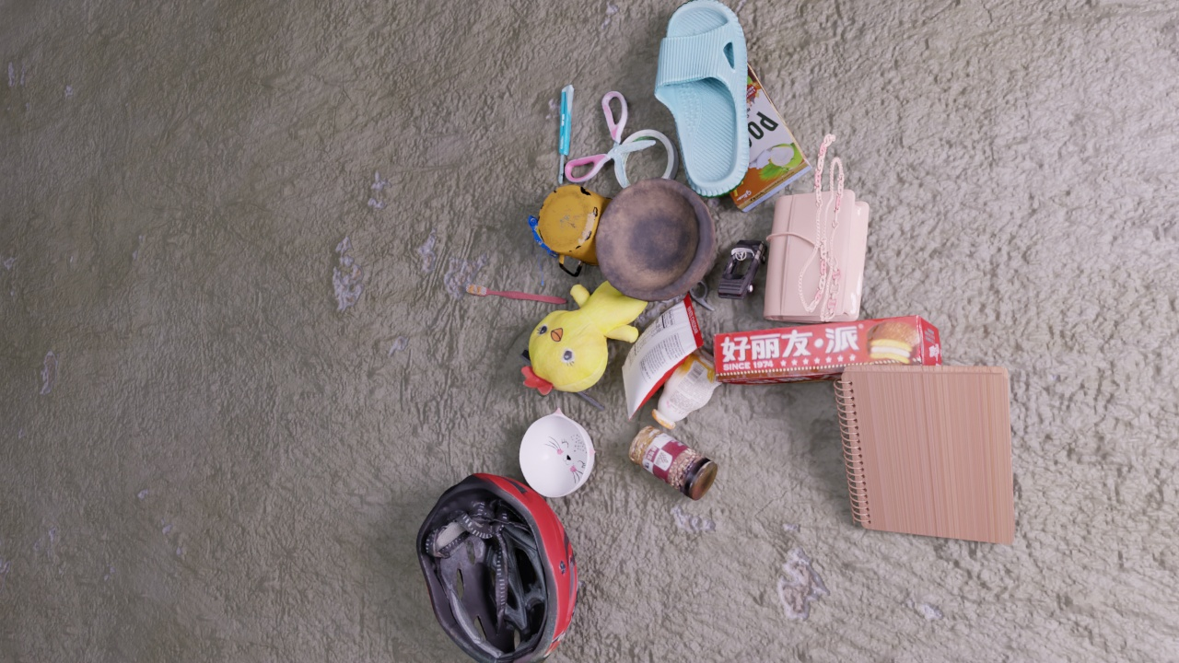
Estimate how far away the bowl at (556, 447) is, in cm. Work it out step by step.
Edge pixels: (559, 408), (559, 497)
Real size across the line of sight ≈ 12.6 cm
Size in pixels = 497 - 408 = 89 px
Focal length ≈ 850 px
Distance from the camera = focal length * real size / size in pixels = 850 * 12.6 / 89 = 120.3 cm
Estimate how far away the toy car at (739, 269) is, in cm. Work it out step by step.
Edge pixels: (754, 240), (731, 299)
Real size across the line of sight ≈ 8.1 cm
Size in pixels = sqrt((754 - 731)^2 + (299 - 240)^2) = 63 px
Distance from the camera = focal length * real size / size in pixels = 850 * 8.1 / 63 = 109.3 cm
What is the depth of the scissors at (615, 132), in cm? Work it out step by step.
Edge pixels: (621, 93), (570, 182)
Real size across the line of sight ≈ 14.7 cm
Size in pixels = sqrt((621 - 570)^2 + (182 - 93)^2) = 103 px
Distance from the camera = focal length * real size / size in pixels = 850 * 14.7 / 103 = 121.3 cm
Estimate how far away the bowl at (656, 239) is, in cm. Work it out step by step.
Edge pixels: (656, 178), (656, 301)
Real size across the line of sight ≈ 16.3 cm
Size in pixels = 301 - 178 = 123 px
Distance from the camera = focal length * real size / size in pixels = 850 * 16.3 / 123 = 112.6 cm
